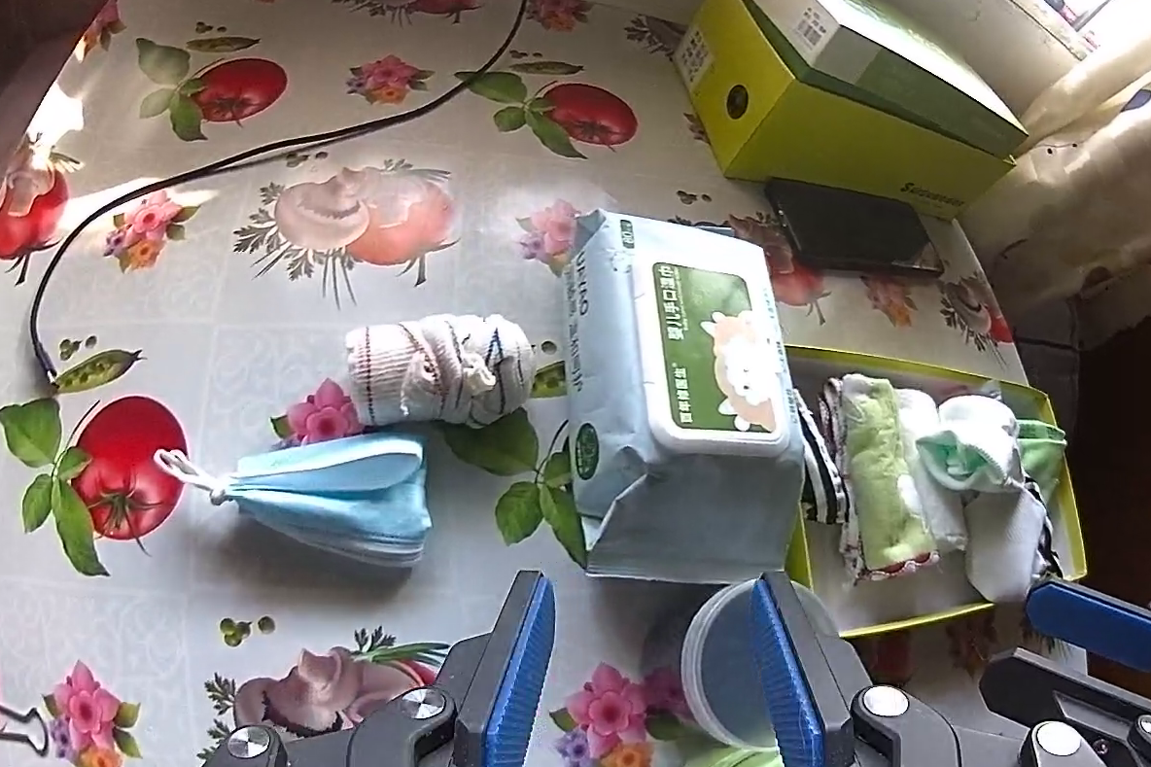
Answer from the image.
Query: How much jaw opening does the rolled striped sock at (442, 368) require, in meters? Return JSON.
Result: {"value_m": 0.044}
